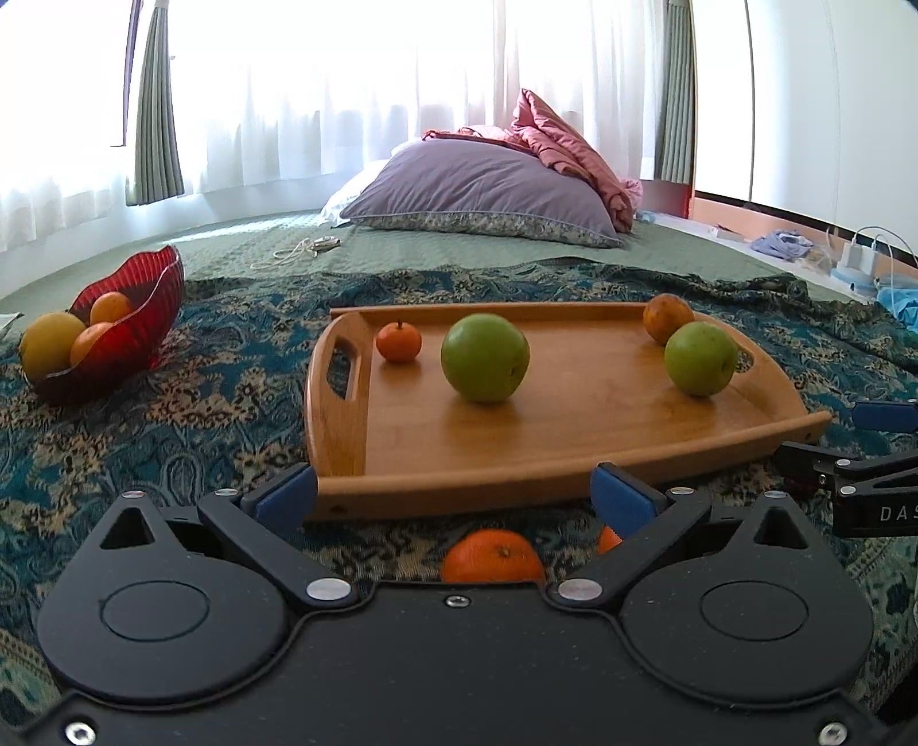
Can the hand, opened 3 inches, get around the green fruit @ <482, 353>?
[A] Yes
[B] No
[A] Yes
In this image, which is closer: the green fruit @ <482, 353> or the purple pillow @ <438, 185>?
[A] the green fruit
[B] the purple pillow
[A] the green fruit
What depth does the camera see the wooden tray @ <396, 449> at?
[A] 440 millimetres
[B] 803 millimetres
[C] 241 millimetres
[C] 241 millimetres
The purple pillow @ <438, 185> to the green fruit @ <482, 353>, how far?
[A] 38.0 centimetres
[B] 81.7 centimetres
[B] 81.7 centimetres
